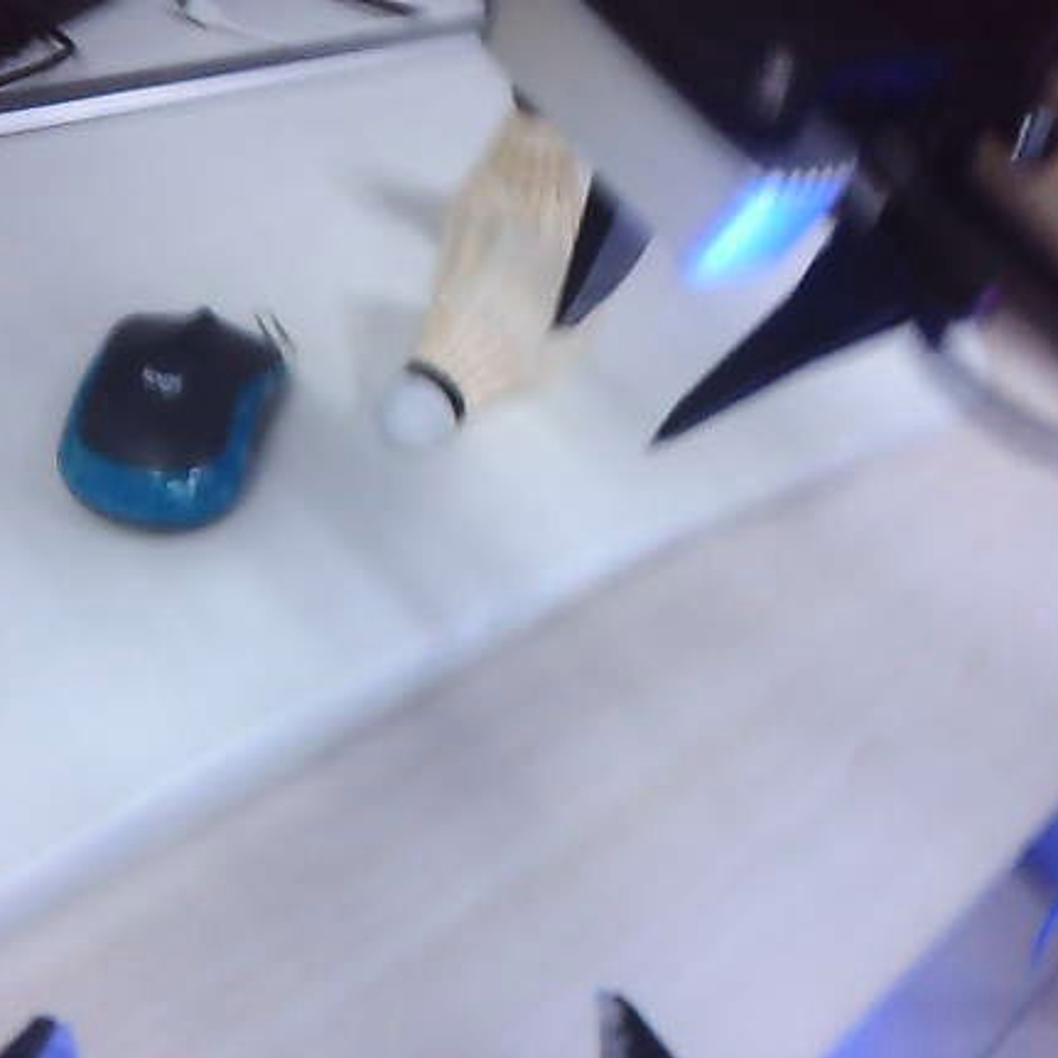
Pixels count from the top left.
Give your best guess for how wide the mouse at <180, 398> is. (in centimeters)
5.5 cm
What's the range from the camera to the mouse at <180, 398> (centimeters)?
33.0 cm
